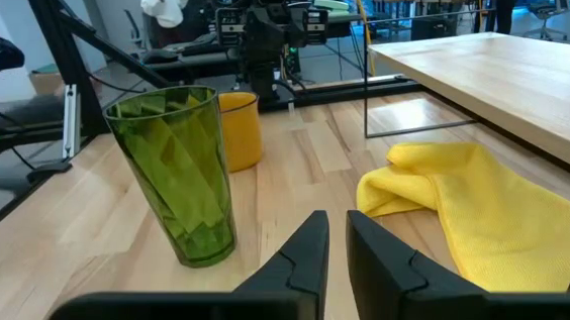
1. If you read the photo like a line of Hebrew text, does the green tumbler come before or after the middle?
after
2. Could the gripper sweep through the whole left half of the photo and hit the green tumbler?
yes
